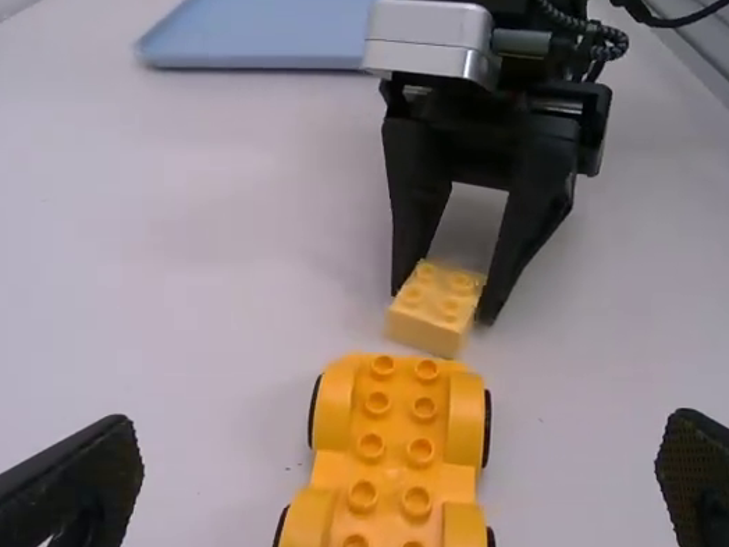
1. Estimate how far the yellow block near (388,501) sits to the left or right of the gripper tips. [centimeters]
0.4 cm left
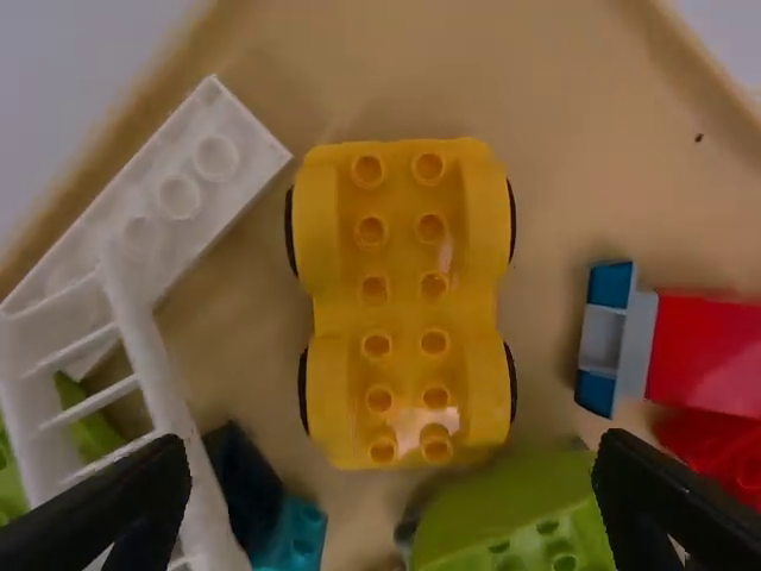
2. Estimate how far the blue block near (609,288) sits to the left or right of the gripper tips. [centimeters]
6.8 cm right
